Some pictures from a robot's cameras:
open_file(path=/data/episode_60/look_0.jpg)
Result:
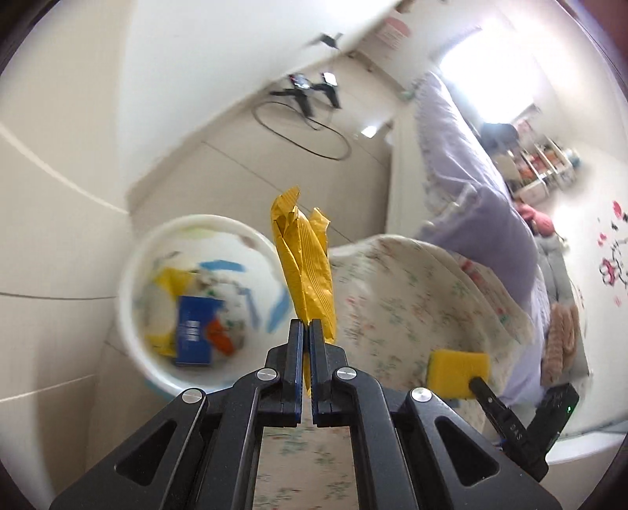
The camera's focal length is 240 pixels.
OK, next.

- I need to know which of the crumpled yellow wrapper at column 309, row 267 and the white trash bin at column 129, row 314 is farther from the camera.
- the white trash bin
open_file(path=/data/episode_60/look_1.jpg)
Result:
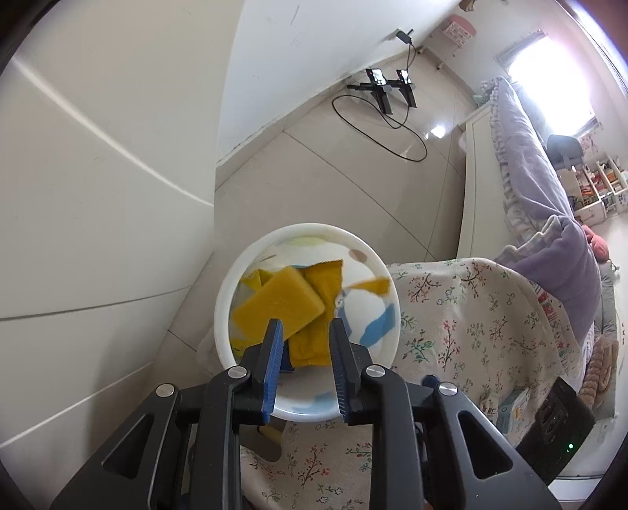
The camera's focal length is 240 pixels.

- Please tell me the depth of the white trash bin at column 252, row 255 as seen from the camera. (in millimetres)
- around 204 millimeters
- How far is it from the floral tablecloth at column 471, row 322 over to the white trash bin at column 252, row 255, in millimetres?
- around 303 millimeters
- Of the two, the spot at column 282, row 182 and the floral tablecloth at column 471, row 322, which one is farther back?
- the spot at column 282, row 182
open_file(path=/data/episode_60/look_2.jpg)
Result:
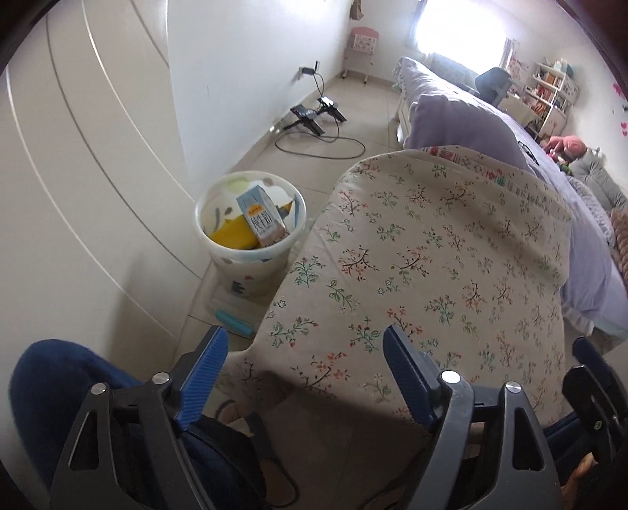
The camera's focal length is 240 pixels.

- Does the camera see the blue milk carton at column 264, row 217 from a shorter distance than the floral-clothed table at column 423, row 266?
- nope
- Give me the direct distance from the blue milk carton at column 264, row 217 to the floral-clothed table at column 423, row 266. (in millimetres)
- around 274 millimeters
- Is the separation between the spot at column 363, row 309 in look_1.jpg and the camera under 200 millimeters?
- nope
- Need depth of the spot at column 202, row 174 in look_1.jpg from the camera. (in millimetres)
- around 200 millimeters
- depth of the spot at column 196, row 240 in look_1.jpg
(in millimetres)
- around 317 millimeters
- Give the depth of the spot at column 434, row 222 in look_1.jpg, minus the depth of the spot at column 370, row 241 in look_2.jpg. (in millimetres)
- 438 millimeters
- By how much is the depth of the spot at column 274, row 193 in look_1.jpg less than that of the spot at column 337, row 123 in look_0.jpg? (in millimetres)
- 473 millimeters
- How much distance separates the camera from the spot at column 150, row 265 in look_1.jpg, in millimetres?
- around 197 millimeters
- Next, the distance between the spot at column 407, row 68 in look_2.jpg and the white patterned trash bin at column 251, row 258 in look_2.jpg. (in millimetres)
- around 1599 millimeters
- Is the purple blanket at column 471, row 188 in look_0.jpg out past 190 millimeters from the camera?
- yep
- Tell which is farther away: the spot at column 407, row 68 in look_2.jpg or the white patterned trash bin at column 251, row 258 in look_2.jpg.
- the spot at column 407, row 68 in look_2.jpg
